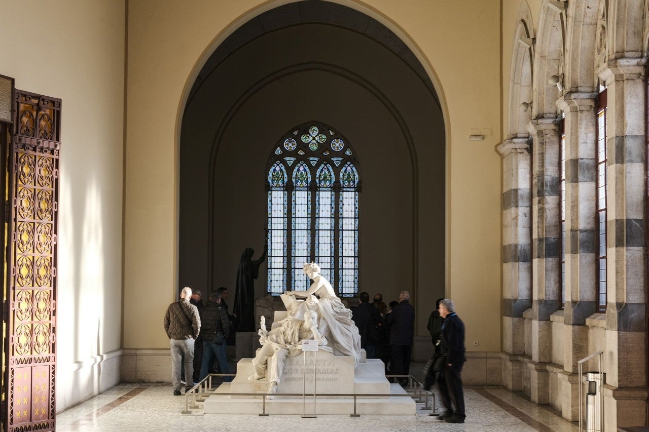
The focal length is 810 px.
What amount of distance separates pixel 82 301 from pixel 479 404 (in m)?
5.72

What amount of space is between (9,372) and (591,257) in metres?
6.84

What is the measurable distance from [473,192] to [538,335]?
3.06 meters

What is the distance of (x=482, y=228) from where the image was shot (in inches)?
534

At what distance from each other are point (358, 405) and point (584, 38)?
5.33m

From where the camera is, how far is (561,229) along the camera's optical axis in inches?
460

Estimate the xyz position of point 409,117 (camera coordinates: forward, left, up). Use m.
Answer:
(20.45, -2.15, 2.49)

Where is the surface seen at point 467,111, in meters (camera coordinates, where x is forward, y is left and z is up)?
(13.74, -2.44, 1.79)

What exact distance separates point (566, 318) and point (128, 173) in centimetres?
753

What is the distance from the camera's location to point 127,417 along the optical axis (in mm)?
9836

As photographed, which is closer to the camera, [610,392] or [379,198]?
[610,392]

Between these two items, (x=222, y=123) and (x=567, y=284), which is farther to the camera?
(x=222, y=123)

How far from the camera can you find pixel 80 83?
37.3 feet

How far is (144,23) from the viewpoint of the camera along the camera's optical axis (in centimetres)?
1384

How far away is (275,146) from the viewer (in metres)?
21.1

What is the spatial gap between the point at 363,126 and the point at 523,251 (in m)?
8.96

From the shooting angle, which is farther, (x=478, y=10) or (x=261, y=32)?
(x=261, y=32)

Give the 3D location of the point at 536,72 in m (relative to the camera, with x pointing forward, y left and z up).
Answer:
(11.78, -3.09, 2.10)

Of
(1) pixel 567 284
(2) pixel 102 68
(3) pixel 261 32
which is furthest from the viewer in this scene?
(3) pixel 261 32

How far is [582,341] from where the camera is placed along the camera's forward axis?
9.83m

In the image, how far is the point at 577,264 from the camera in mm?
9922

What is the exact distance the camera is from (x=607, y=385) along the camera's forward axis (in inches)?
332

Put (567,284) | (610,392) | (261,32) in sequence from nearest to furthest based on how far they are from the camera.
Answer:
(610,392) < (567,284) < (261,32)
